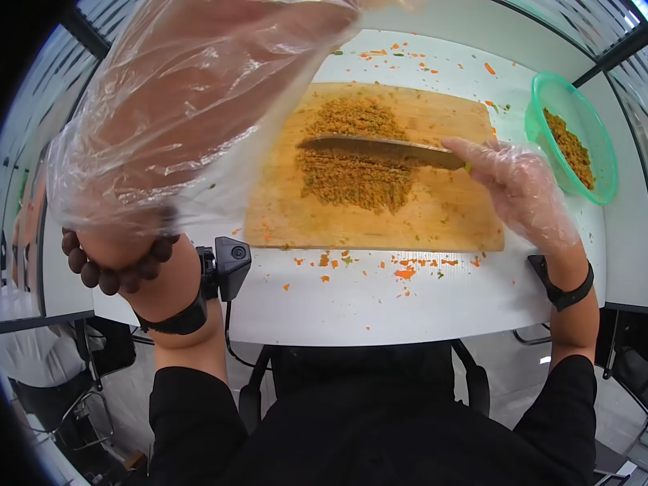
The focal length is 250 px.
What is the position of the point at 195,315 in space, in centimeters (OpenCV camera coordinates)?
(-10.3, 5.5, 17.2)

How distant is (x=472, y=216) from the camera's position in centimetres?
25.8

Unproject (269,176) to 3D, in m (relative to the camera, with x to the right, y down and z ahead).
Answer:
(-0.065, -0.077, 0.280)

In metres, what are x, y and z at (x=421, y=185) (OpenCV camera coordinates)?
(0.109, -0.068, 0.265)

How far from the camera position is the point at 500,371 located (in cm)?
93.2

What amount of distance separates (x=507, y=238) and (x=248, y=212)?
335 mm

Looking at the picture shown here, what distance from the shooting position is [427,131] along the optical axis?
0.269 m

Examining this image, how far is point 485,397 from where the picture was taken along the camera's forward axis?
34.2cm

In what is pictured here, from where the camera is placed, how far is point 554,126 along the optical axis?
0.263 meters

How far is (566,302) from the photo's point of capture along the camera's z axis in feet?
0.575

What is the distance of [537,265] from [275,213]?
1.141 ft

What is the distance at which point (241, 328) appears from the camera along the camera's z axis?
0.944ft

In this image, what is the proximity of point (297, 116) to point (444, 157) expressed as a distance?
18.3cm

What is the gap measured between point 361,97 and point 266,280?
0.257m

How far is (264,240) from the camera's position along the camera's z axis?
27.2 centimetres

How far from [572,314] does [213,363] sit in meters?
0.420

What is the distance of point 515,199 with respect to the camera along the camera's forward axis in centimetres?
17.4

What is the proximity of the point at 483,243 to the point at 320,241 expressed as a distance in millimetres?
193
